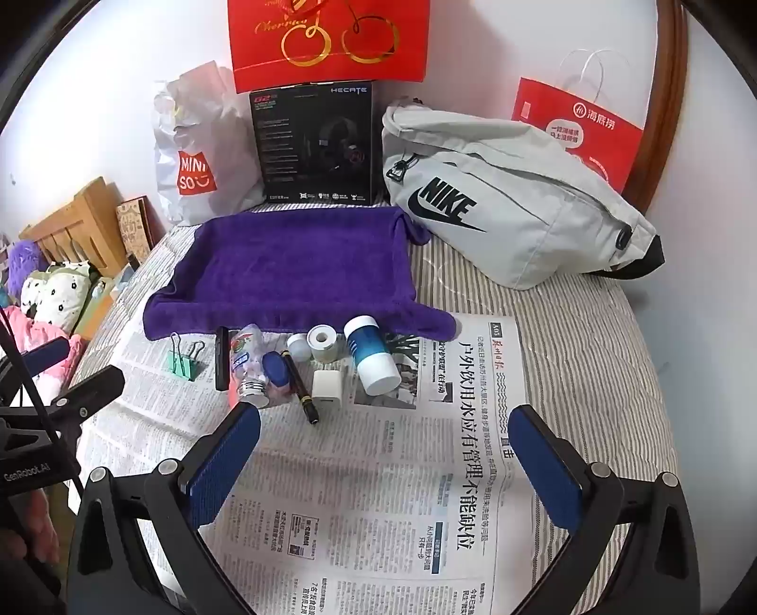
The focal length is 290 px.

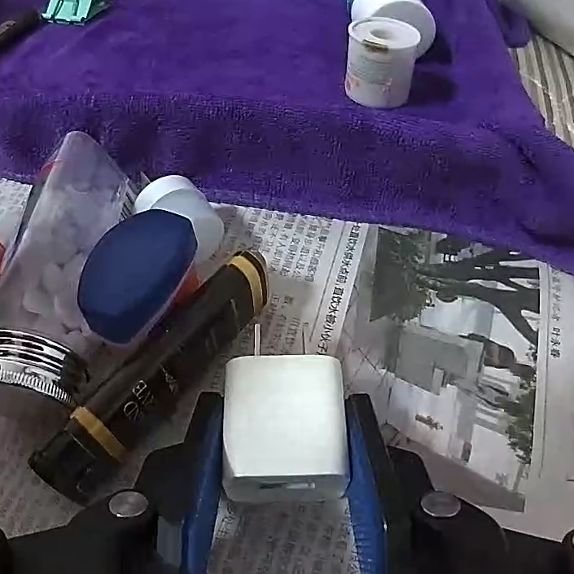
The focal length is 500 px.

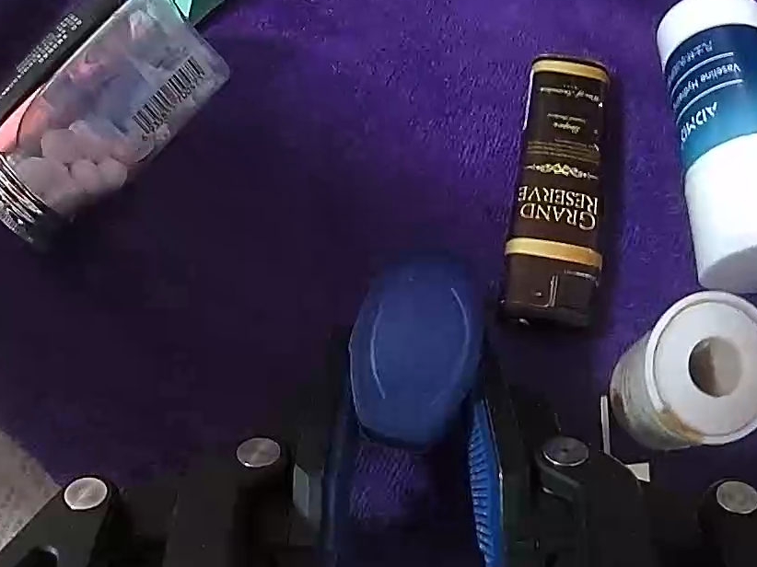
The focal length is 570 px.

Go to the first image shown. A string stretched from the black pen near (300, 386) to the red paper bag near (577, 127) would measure 53.1 centimeters.
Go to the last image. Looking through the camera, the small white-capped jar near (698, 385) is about 9.3 centimeters away.
